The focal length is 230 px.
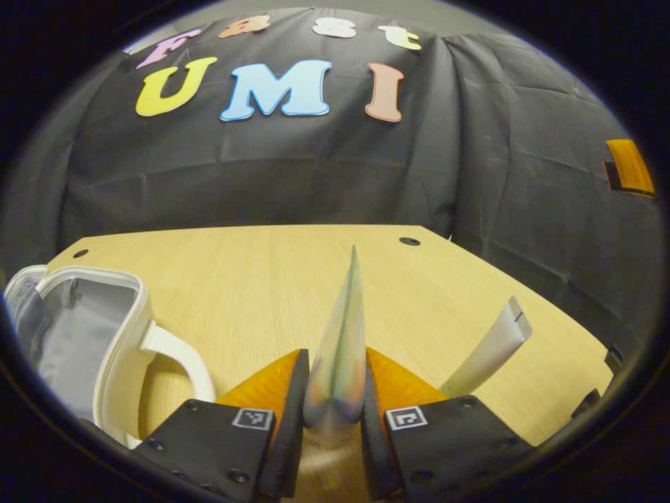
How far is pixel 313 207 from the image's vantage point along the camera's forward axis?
0.782 metres

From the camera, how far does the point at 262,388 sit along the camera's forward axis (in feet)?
0.257

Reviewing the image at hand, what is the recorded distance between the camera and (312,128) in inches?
25.96

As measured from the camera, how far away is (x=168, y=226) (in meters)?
0.689

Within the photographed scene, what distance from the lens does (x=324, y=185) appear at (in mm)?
753

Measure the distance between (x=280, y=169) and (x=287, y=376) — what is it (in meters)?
0.743

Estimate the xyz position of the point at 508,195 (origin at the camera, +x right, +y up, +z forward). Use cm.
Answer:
(63.1, 23.8, 61.1)

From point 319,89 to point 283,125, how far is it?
212mm

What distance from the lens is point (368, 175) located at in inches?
29.74

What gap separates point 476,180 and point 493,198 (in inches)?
4.13

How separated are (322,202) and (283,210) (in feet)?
0.461

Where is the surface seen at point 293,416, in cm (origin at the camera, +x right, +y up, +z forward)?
(-1.5, -6.8, 5.9)

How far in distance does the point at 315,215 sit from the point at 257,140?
1.232ft

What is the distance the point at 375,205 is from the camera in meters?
0.812

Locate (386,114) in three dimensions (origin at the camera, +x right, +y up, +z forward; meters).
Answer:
(0.185, 0.558, 0.650)

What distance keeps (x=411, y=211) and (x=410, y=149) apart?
26.9 cm

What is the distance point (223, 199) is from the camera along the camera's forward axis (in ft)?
2.295

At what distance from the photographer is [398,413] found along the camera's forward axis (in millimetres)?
55
